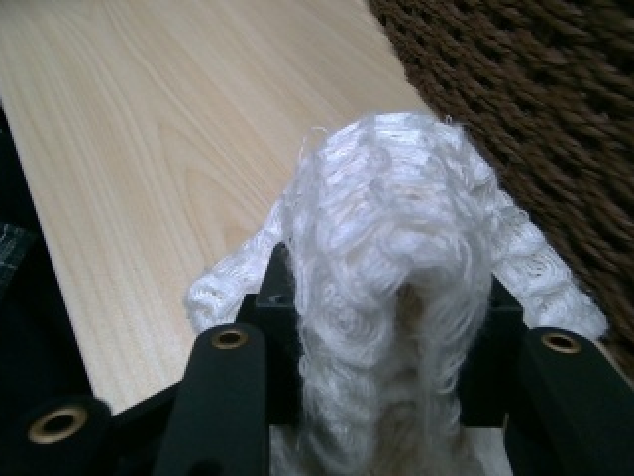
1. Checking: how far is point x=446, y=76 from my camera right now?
Point x=446, y=76 sits about 19.1 cm away.
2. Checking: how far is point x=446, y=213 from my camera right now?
Point x=446, y=213 sits about 7.3 cm away.
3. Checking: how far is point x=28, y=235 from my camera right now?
Point x=28, y=235 sits about 26.7 cm away.
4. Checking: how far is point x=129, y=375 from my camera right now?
Point x=129, y=375 sits about 14.9 cm away.
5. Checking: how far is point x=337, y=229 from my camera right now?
Point x=337, y=229 sits about 7.5 cm away.
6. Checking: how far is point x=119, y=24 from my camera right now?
Point x=119, y=24 sits about 29.0 cm away.
